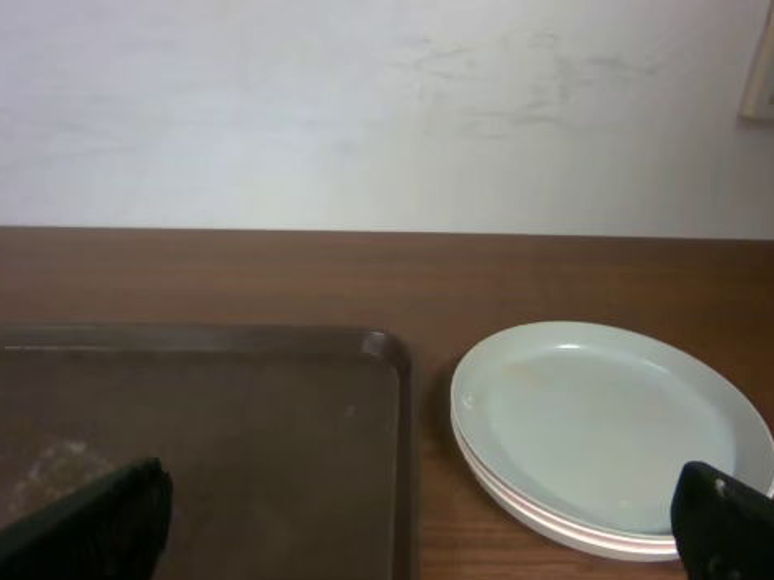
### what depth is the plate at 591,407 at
35.7 cm

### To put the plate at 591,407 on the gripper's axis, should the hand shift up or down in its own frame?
Down

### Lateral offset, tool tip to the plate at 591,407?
Right: 11.6 cm

